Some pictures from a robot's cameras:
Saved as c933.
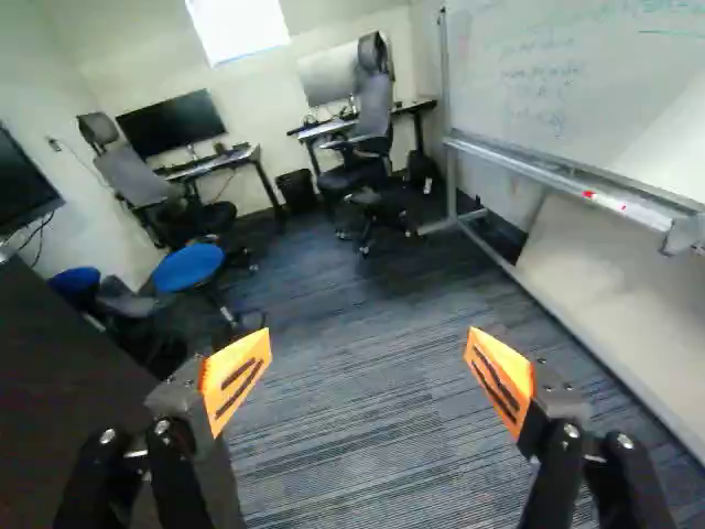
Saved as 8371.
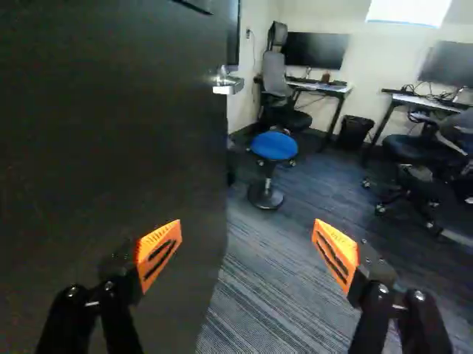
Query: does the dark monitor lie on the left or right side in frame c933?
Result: Left.
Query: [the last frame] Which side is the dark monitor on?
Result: Right.
